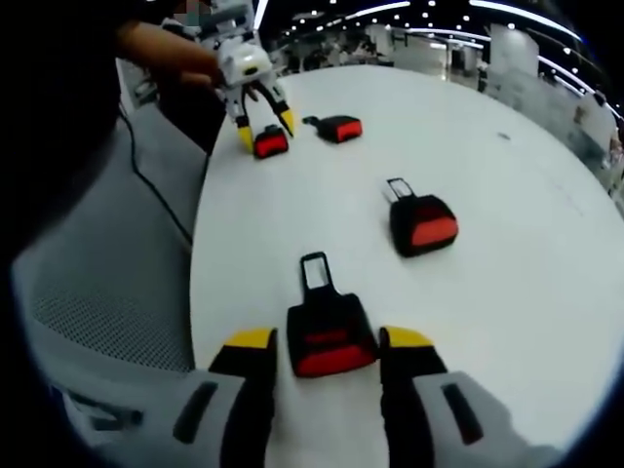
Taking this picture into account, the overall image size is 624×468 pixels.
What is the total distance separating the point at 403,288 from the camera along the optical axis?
0.468 feet

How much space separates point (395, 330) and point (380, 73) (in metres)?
1.218

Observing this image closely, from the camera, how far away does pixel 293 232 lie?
0.628ft

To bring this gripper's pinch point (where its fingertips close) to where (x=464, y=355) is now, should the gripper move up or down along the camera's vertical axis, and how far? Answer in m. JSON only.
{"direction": "down", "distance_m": 0.022}

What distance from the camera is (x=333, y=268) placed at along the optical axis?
16.2 centimetres

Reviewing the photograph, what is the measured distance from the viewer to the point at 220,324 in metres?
0.143

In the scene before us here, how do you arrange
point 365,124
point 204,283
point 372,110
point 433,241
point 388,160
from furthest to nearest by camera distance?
point 372,110 > point 365,124 > point 388,160 > point 204,283 > point 433,241

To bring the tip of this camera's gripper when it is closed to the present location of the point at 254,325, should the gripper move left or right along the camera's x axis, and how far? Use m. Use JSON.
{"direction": "left", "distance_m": 0.052}

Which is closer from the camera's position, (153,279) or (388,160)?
(153,279)

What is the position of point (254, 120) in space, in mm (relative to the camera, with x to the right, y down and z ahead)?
(-166, -308, 455)

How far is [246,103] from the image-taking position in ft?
2.161

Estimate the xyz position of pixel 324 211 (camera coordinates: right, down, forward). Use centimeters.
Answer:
(0.5, -2.7, 20.3)

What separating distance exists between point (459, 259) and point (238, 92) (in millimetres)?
385

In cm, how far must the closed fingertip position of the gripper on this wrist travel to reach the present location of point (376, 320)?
3.7

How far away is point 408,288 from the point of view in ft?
0.466

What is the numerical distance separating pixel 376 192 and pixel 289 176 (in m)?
0.111

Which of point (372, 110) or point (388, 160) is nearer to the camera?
point (388, 160)

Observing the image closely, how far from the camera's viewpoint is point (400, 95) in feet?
1.545

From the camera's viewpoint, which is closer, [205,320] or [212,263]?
[205,320]

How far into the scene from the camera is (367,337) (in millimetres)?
101

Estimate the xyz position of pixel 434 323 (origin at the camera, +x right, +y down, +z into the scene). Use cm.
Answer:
(8.3, 6.0, 12.2)

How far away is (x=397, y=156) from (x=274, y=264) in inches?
8.43

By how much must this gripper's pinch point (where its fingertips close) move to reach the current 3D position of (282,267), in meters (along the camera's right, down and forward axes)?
(-0.034, -0.038, 0.044)

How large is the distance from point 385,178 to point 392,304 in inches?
5.79

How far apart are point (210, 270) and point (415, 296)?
0.181 m

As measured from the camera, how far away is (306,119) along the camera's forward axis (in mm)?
372

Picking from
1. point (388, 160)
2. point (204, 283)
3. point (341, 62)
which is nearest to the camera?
point (204, 283)
